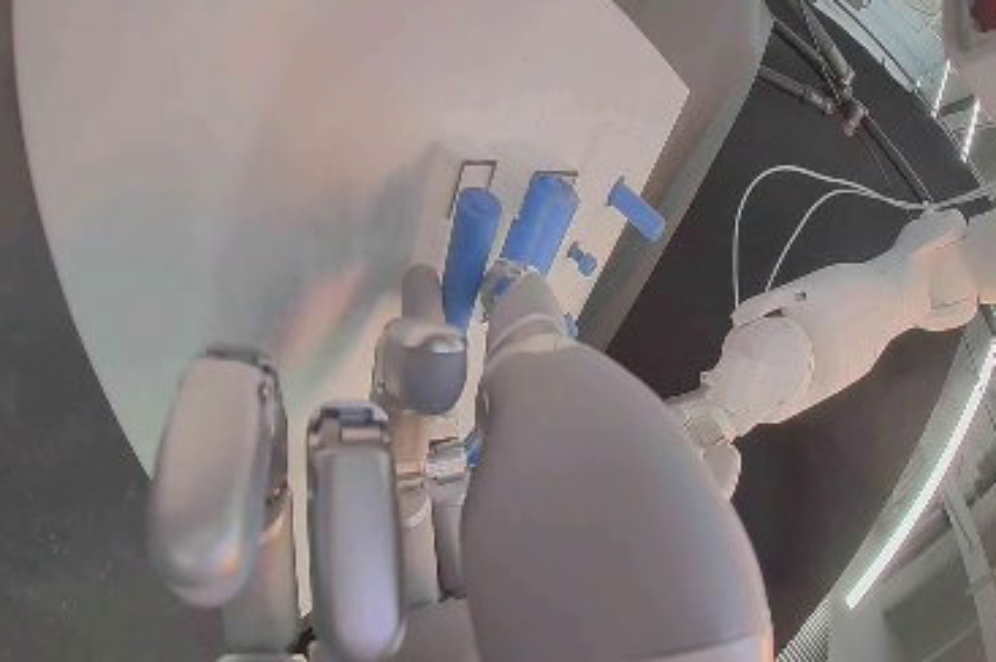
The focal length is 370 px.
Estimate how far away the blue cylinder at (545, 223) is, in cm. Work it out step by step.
Physical span ≈ 2.1 cm
Endpoints: (520, 212), (565, 232)
Apparent span = √((565 - 520)² + (232 - 212)²) = 49 px
Depth = focal length · physical span / apparent span = 370 · 2.1 / 49 = 15.9 cm
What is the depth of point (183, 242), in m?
0.066
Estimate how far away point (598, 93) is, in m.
0.167
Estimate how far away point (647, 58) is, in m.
0.182
